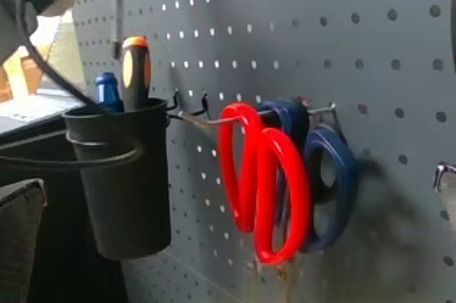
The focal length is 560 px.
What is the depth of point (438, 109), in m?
0.25
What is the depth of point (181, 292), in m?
0.61
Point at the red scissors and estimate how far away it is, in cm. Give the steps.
Pixel: (269, 150)
Edges: (246, 103), (285, 260)
Size in the image = √((285 − 246)² + (260 − 103)²) = 162 px
Physical size ≈ 9.8 cm
Depth = focal length × physical size ÷ size in the image = 560 × 9.8 ÷ 162 = 33.9 cm
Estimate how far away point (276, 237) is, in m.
0.37
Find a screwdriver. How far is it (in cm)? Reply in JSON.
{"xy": [137, 69], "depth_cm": 47.3}
